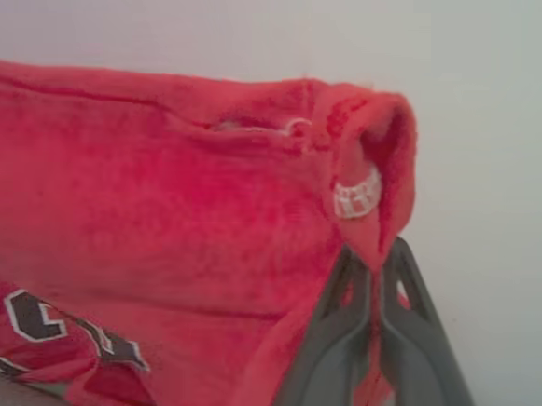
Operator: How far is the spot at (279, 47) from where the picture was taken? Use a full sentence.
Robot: The depth of the spot at (279, 47) is 8.1 inches.
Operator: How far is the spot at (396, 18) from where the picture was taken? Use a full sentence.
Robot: The depth of the spot at (396, 18) is 6.7 inches.
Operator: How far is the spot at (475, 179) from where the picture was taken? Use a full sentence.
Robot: The depth of the spot at (475, 179) is 8.0 inches.
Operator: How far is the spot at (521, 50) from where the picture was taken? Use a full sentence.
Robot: The depth of the spot at (521, 50) is 6.2 inches.
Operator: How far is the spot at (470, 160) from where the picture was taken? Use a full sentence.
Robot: The depth of the spot at (470, 160) is 7.8 inches.
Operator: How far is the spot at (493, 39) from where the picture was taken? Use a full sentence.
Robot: The depth of the spot at (493, 39) is 6.3 inches.
